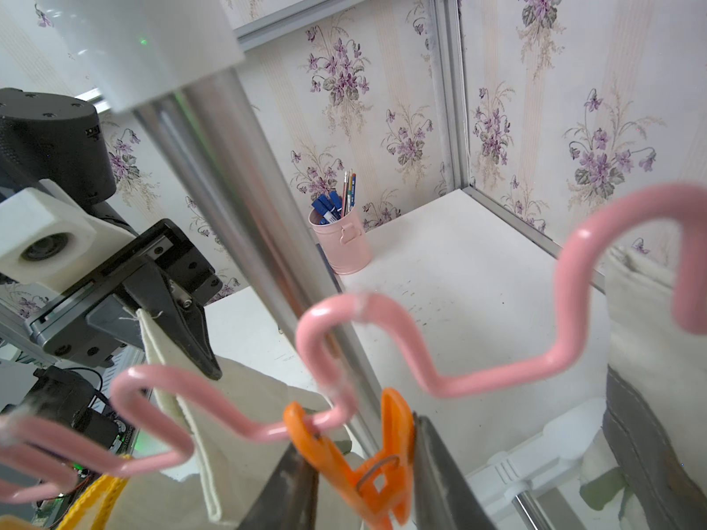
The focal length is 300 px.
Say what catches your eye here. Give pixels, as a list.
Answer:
- pink hanger (499, 373)

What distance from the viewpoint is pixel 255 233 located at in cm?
7.4

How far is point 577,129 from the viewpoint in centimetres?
40.4

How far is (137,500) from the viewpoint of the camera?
0.552 feet

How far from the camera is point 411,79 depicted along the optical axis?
606 mm

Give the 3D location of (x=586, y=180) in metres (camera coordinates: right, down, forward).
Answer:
(0.334, -0.112, 0.416)

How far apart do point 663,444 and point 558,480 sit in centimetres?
15.1

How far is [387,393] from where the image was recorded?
93 mm

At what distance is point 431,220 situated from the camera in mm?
632

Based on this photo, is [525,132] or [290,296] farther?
[525,132]

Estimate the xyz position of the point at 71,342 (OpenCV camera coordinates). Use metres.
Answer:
(-0.176, 0.045, 0.191)

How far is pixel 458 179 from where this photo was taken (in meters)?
0.711

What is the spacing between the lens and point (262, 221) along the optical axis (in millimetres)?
73

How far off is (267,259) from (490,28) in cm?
59.5

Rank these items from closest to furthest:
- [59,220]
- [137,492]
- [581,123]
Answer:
[59,220] → [137,492] → [581,123]

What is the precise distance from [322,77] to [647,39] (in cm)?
46.8

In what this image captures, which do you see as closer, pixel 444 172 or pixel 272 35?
pixel 272 35

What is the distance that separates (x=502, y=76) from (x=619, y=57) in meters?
0.196
